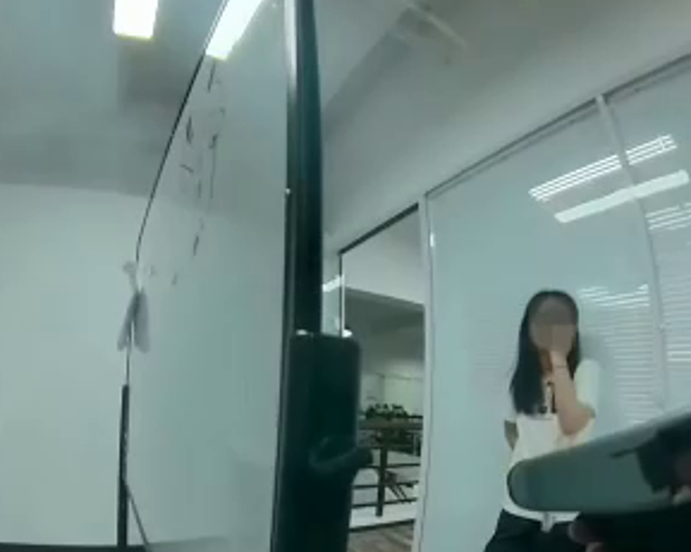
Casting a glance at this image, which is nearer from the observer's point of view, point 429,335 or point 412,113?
point 429,335

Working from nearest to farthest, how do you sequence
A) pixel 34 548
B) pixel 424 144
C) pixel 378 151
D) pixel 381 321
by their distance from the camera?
pixel 34 548 < pixel 424 144 < pixel 378 151 < pixel 381 321

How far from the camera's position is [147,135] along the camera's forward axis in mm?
2665

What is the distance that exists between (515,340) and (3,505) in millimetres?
3073

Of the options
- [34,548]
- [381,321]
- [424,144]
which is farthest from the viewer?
[381,321]

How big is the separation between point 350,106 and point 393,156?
87.8 cm

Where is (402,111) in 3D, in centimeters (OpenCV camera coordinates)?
(44.7, -121.5, 282.3)

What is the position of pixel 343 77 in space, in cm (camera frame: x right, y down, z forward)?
(4.1, -154.0, 289.9)

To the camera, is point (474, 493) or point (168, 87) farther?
point (168, 87)

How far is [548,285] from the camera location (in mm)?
1677

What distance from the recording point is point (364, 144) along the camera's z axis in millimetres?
3136

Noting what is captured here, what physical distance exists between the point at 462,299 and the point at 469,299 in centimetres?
4.7

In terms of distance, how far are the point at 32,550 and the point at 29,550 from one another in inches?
0.66

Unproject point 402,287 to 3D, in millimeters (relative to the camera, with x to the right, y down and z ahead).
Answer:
(559, 108, 3718)

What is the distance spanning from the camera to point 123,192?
7.766ft

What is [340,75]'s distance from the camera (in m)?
2.881

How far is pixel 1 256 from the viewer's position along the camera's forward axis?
1743 millimetres

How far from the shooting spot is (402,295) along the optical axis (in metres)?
3.694

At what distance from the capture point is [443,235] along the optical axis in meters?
2.234

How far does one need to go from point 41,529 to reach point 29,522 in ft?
0.307

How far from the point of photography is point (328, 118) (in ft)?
11.440

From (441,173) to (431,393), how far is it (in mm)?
1344
